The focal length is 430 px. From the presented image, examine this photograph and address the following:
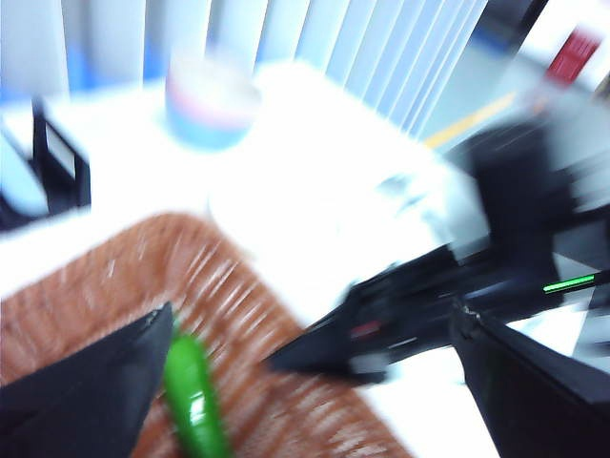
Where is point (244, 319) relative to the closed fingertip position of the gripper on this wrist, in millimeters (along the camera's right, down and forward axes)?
(-59, 51, 243)

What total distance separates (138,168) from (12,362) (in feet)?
1.165

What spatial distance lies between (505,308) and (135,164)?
52.1cm

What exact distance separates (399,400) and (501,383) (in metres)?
0.414

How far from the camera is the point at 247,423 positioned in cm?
33.5

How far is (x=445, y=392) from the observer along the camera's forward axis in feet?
0.339

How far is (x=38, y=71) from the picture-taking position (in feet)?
1.961

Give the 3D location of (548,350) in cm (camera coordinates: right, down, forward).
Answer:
(4.5, 2.3, 8.3)

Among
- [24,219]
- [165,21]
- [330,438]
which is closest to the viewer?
[330,438]

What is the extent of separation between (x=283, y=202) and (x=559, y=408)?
580 mm

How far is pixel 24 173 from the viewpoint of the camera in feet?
1.362

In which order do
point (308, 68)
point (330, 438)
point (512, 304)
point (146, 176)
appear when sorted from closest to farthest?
1. point (512, 304)
2. point (330, 438)
3. point (146, 176)
4. point (308, 68)

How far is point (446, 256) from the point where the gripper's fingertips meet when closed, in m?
0.152

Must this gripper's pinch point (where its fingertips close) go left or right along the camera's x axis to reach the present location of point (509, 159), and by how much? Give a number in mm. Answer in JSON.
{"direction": "right", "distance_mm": 93}

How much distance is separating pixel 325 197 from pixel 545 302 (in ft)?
1.528

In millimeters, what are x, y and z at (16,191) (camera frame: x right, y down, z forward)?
(-290, -38, 426)

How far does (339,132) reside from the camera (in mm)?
850

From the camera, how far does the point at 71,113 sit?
633 millimetres

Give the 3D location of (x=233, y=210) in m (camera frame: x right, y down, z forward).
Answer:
(-0.107, -0.026, 0.592)

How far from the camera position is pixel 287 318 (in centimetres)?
37.0

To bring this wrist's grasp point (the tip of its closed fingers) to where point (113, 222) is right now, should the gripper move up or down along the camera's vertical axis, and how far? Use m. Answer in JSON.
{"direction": "up", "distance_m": 0.035}

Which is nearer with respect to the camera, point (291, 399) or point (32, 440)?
point (32, 440)

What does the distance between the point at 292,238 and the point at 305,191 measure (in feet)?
0.365

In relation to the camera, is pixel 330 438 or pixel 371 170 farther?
pixel 371 170

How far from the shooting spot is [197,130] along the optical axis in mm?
628

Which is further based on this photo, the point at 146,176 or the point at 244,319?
the point at 146,176

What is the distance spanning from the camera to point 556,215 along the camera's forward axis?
0.212 m
